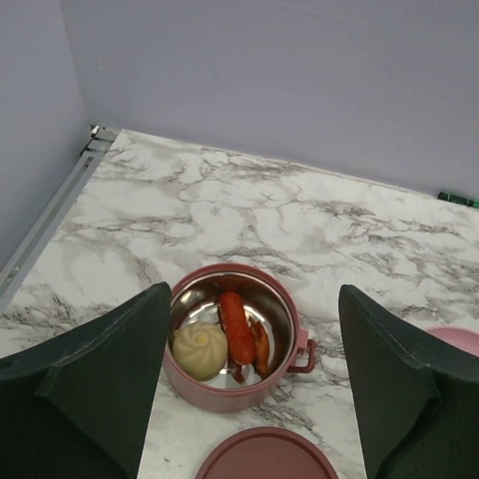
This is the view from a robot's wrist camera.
(1) Would moving the gripper 0.02 metres in its pointing direction leave it still before the maroon disc lid?
1) No
2) Yes
Solution: 1
(2) For the pink plate at (464, 339), what's the left/right correction for the gripper?
1) right by 0.252 metres
2) left by 0.252 metres
Solution: 1
(3) How far does the hand have to reach forward to get level with the red sausage at (232, 304)?
1) 0.260 metres
2) 0.092 metres
3) 0.055 metres
4) 0.155 metres
Solution: 4
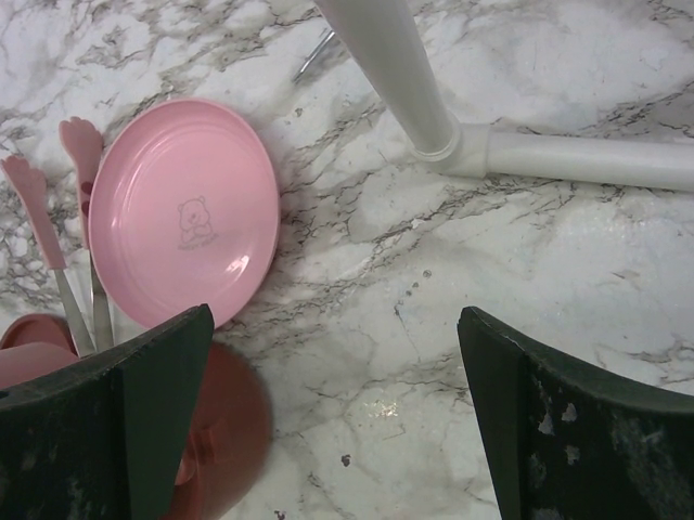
(4) Would moving the gripper 0.086 metres in its pointing direction leave it still before the white pipe at (627, 163)?
1) No
2) Yes
Solution: 2
(5) For the pink plate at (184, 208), what's the left/right correction for the gripper?
1) right by 0.141 metres
2) left by 0.141 metres
Solution: 2
(6) How far does the hand have to reach forward to get level with the pink plate?
1) 0.201 metres
2) 0.107 metres
3) 0.057 metres
Solution: 1
